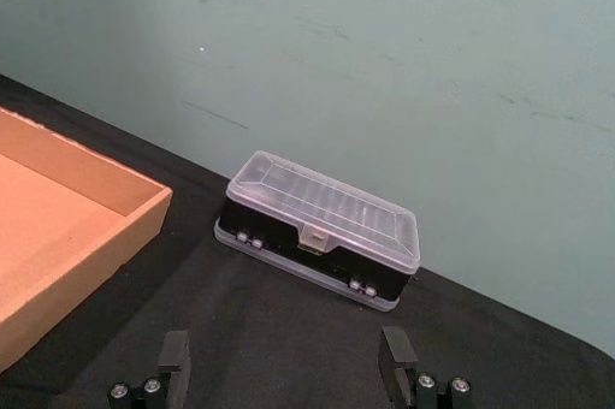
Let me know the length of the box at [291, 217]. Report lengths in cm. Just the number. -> 15.0
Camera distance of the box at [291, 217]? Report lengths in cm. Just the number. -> 35.3
